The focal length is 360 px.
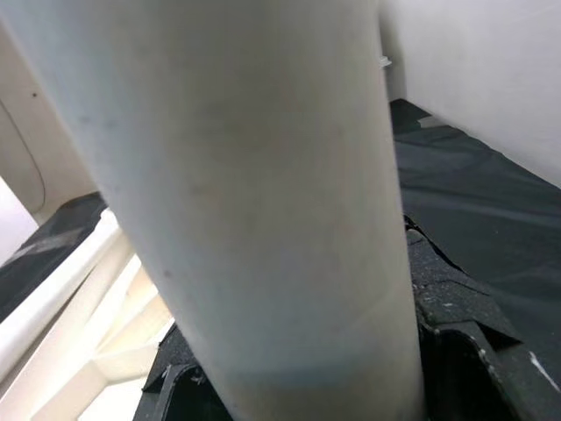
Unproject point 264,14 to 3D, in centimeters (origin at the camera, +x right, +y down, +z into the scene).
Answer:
(-0.2, -2.2, 4.0)

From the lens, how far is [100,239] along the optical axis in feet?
1.51

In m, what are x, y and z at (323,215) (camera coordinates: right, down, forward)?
(0.006, 0.001, 0.050)

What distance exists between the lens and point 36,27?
4.3 cm

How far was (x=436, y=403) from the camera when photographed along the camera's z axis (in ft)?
0.20

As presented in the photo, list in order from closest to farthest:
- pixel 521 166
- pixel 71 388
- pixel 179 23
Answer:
pixel 179 23 → pixel 71 388 → pixel 521 166

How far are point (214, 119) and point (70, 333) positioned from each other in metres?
0.38

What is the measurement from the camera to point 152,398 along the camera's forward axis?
0.197 feet

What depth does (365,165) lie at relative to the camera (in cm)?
5.1

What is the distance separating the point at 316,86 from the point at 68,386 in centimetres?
32.2

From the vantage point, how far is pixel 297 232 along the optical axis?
4.9 cm

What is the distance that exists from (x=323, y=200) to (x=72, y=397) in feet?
1.02

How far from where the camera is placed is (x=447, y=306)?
60mm

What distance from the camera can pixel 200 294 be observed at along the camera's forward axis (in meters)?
0.06

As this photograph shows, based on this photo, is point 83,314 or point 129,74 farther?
point 83,314

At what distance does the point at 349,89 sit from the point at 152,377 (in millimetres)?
58

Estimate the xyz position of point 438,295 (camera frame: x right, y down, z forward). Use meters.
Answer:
(0.028, 0.016, 0.062)

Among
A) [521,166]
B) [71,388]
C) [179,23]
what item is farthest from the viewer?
[521,166]

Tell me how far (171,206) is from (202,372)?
0.104ft

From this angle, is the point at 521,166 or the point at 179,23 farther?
the point at 521,166

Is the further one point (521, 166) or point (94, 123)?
point (521, 166)

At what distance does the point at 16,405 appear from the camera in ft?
0.92
